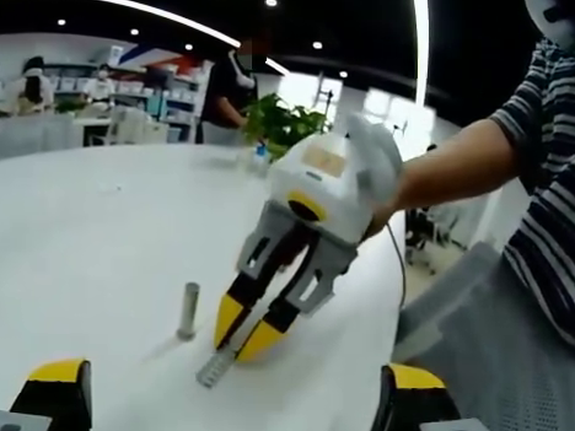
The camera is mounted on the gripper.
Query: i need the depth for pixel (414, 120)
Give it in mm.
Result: 4243 mm or so.
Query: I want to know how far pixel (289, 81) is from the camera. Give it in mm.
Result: Maybe 5113 mm.
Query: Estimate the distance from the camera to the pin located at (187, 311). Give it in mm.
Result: The depth is 189 mm.
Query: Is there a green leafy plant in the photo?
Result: Yes, there is a green leafy plant towards the back of the table.
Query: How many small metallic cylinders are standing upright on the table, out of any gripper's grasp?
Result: There is one small cylinder standing upright by itself.
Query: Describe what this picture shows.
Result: In a bright office-like room, a person in a striped shirt holds a white and grey gripper with yellow tips around a small metallic cylinder on a white table, with another small cylinder standing nearby.
